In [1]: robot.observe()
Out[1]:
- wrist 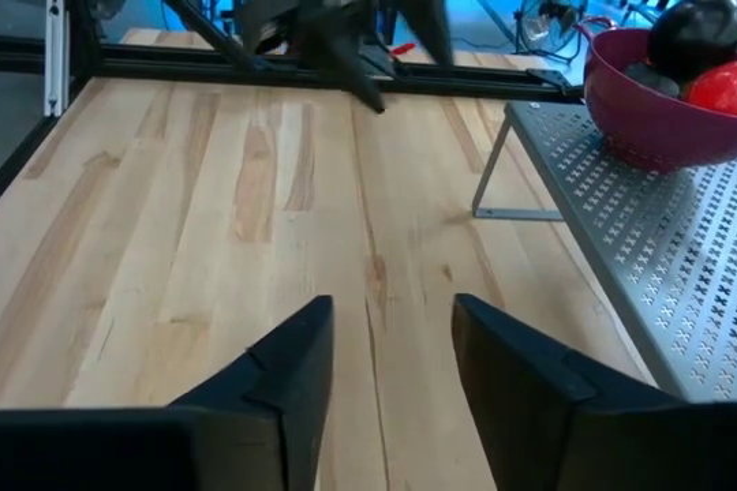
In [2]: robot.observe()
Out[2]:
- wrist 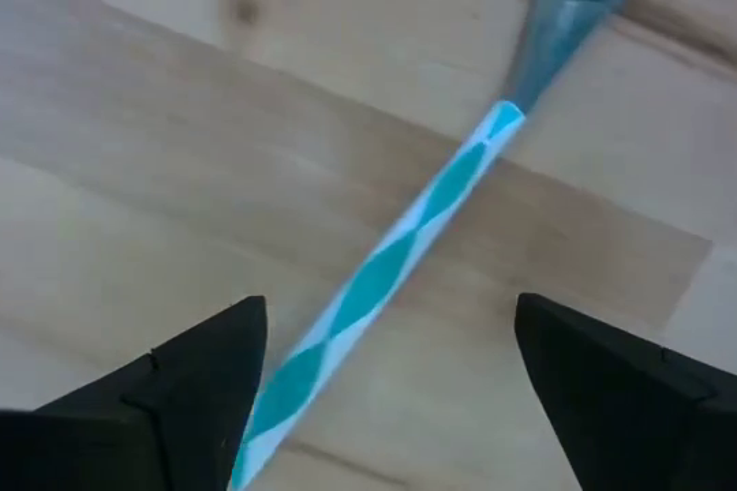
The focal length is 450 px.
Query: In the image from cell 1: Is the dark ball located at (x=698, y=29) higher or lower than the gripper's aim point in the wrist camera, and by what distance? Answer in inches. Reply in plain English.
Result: Seen from the wrist camera, the dark ball located at (x=698, y=29) sits off the gripper axis vertically, at 3.6 in up.
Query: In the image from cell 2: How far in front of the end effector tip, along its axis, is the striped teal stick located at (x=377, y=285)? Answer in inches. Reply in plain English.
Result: The striped teal stick located at (x=377, y=285) lies ahead of the gripper tips, along the gripper axis, by 0.4 in.
